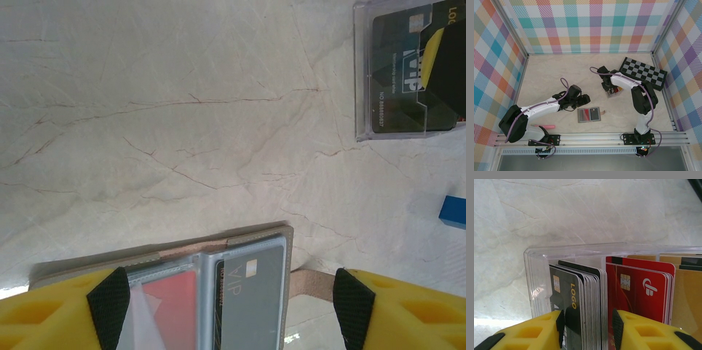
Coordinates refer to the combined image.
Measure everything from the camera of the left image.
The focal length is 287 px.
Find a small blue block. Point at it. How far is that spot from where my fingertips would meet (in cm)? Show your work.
Where the fingertips would meet: pixel (231, 284), depth ≈ 9.3 cm
Small blue block: pixel (453, 212), depth ≈ 35.5 cm
Ahead = object depth - fingertip depth = 35.5 - 9.3 = 26.2 cm
Right of the fingertips ≈ 28.1 cm
Down from the fingertips ≈ 1.0 cm
Distance = √(ahead² + right² + down²) = √(26.2² + 28.1² + 1.0²) = 38.4 cm
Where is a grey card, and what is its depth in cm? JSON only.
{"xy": [251, 299], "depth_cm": 18.7}
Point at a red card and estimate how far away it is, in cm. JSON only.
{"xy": [169, 310], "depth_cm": 15.5}
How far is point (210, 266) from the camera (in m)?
0.166
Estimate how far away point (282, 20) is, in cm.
18.0
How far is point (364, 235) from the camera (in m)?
0.272
